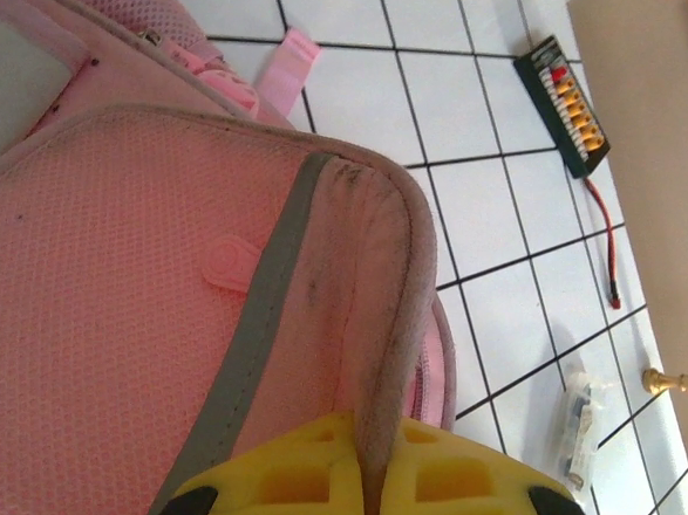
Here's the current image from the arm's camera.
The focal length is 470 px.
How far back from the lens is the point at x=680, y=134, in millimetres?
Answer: Approximately 529 millimetres.
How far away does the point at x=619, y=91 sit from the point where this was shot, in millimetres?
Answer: Depth: 570 millimetres.
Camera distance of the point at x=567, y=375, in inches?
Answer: It's 17.3 inches away.
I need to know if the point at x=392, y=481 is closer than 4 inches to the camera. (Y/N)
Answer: Y
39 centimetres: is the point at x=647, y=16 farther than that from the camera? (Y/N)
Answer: Y
